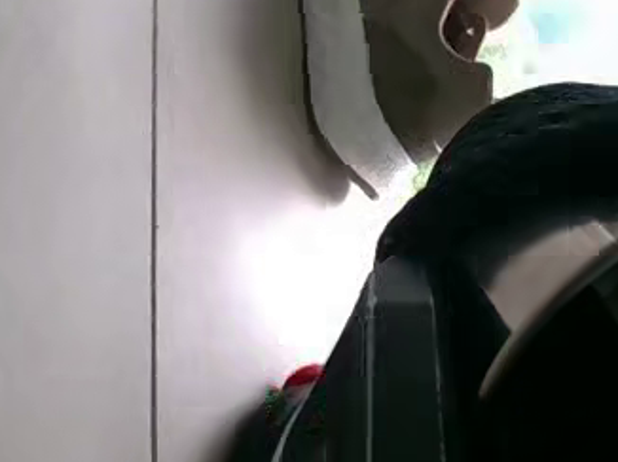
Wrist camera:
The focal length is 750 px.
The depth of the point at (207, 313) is 27.4 centimetres.
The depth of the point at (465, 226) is 8.5 centimetres.
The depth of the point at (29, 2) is 22.2 centimetres.
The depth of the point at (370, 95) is 42.7 centimetres.
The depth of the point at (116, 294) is 22.9 centimetres.
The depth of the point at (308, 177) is 40.1 centimetres.
